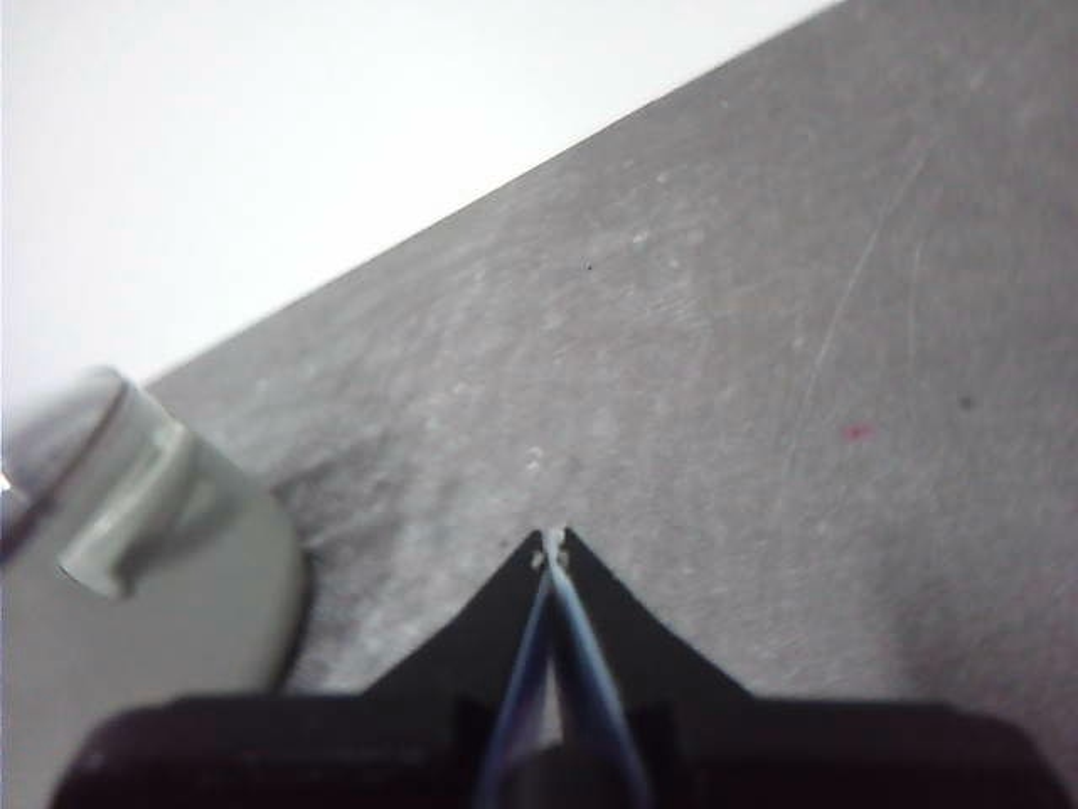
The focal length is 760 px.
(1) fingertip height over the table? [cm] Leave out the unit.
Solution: 12.1
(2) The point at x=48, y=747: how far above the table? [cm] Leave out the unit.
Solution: 7.9
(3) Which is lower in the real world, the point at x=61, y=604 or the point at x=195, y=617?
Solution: point at x=195, y=617
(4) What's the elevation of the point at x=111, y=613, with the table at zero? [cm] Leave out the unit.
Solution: 9.4
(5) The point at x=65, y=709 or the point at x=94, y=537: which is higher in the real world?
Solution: point at x=94, y=537
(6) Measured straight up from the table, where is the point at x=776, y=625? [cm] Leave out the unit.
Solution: 0.0
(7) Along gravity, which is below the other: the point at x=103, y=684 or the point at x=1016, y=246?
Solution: point at x=1016, y=246
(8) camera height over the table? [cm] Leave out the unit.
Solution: 20.6
